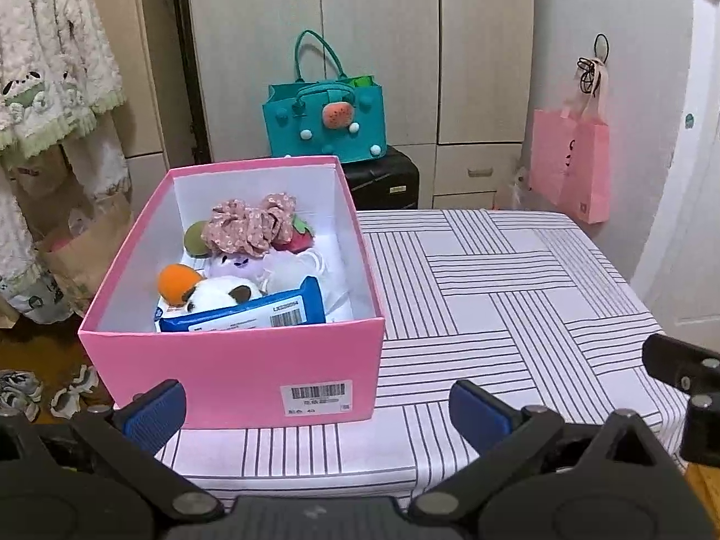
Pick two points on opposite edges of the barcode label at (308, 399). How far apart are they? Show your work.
Physical size ≈ 5.0 cm
Endpoints: (283, 402), (352, 396)
Size in the image = sqrt((352 - 283)^2 + (402 - 396)^2) = 69 px
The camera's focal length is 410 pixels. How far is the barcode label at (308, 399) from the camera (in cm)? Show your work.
Distance from the camera = focal length * physical size / size in the image = 410 * 5.0 / 69 = 29.7 cm
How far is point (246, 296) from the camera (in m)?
0.334
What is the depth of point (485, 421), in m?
0.105
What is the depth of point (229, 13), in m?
0.910
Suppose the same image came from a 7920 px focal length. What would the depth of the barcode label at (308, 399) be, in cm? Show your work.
Distance from the camera = focal length * physical size / size in the image = 7920 * 5.0 / 69 = 573.9 cm
